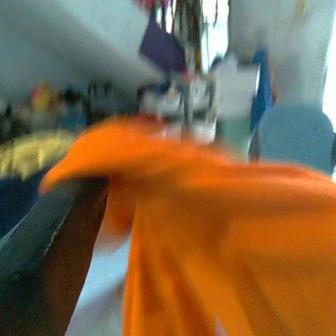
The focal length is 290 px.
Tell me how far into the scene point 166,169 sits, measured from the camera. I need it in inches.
about 3.4 in
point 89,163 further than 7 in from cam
no
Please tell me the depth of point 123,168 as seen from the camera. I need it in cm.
about 8.8 cm
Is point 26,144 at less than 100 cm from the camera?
yes
